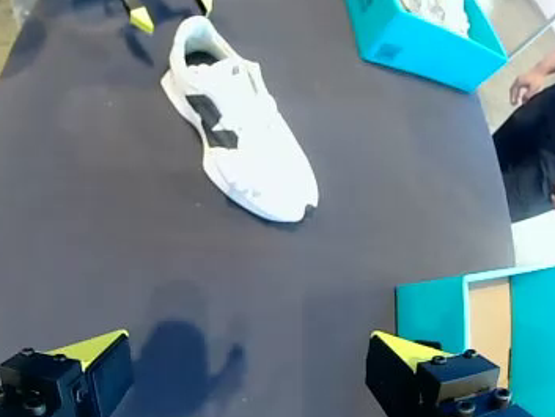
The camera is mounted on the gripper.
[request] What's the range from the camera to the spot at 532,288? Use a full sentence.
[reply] The scene depth at the spot at 532,288 is 18.8in.
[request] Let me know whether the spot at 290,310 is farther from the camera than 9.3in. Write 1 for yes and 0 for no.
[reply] 1
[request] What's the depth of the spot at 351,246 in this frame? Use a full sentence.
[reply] The estimated depth of the spot at 351,246 from the camera is 18.0in.
